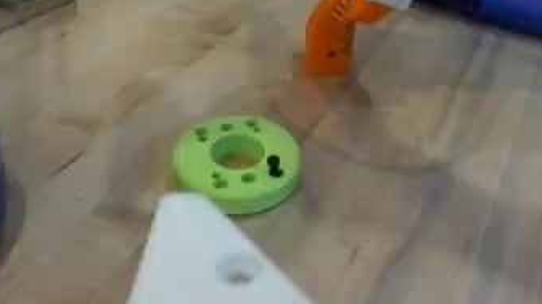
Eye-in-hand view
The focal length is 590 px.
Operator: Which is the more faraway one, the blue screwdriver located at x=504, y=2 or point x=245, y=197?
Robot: I'd go with the blue screwdriver located at x=504, y=2.
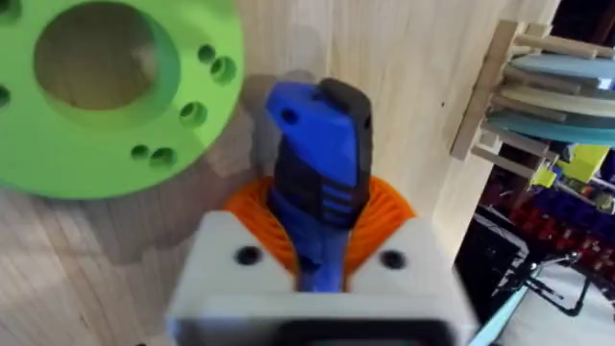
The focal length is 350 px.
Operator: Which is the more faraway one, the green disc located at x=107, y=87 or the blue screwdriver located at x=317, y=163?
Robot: I'd go with the blue screwdriver.
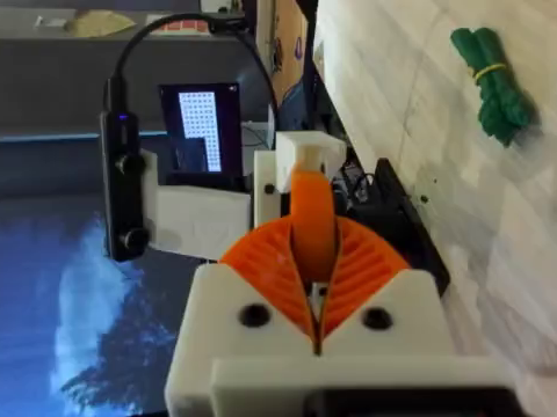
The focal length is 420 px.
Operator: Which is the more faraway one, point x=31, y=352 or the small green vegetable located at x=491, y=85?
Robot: I'd go with point x=31, y=352.
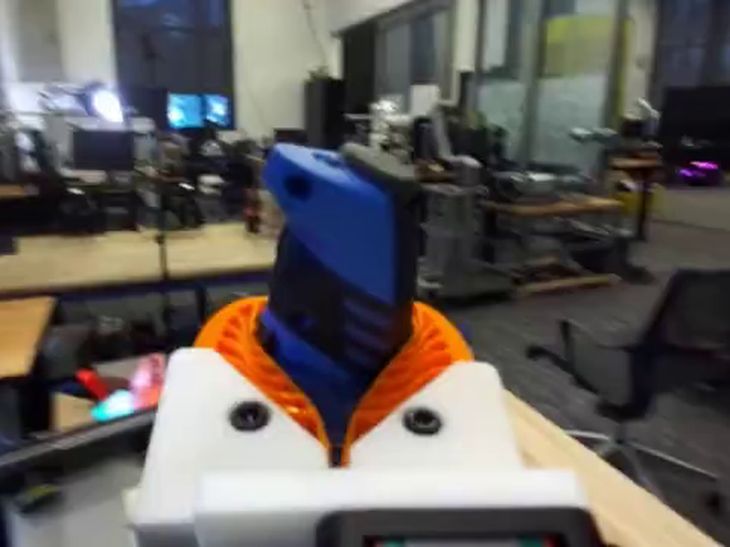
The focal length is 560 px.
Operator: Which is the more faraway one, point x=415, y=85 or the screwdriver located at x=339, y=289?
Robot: I'd go with point x=415, y=85.
